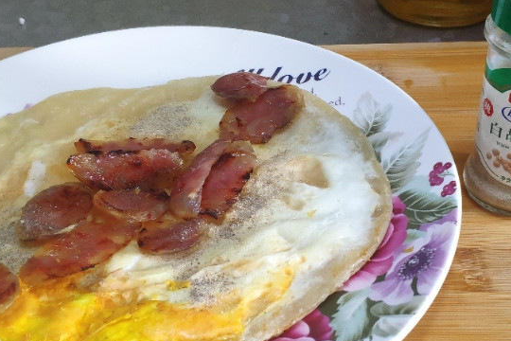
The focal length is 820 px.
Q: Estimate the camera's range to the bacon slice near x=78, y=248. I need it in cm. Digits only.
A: 29.3
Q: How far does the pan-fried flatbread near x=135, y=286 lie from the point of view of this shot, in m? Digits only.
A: 0.287
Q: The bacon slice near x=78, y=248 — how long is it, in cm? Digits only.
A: 4.6
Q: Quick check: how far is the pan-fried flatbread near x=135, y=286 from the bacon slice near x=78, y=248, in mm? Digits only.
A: 26
